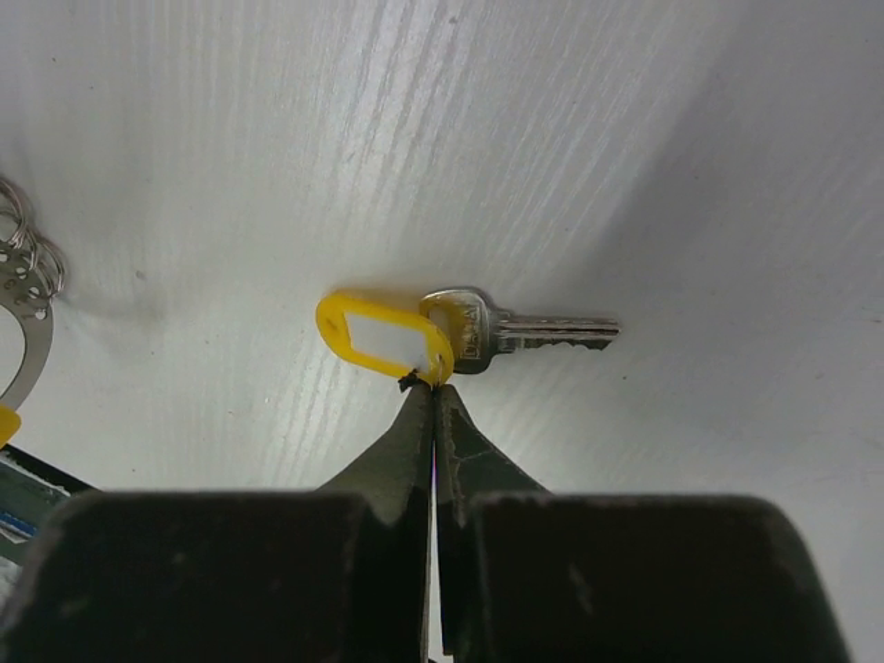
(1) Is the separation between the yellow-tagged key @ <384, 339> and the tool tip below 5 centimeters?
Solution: Yes.
